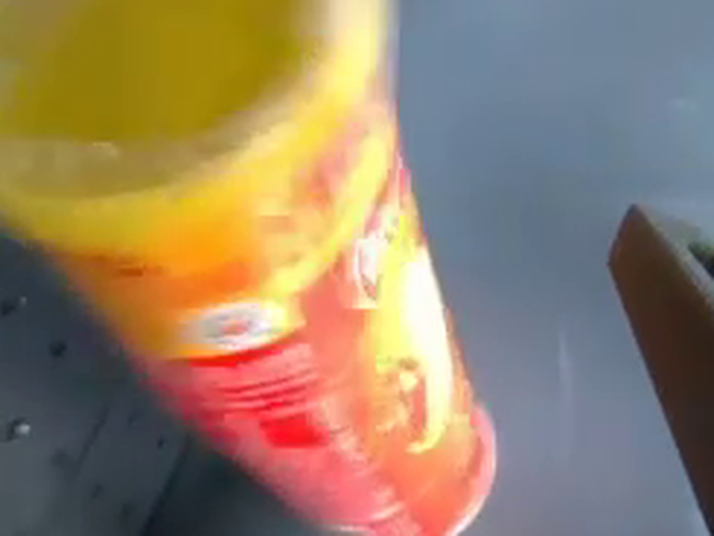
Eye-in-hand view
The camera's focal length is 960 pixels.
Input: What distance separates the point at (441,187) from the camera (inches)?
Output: 14.3
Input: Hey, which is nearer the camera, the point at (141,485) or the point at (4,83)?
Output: point at (4,83)
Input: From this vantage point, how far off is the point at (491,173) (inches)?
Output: 14.4
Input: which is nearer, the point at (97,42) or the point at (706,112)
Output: point at (97,42)
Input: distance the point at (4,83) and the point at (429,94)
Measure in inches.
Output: 11.1
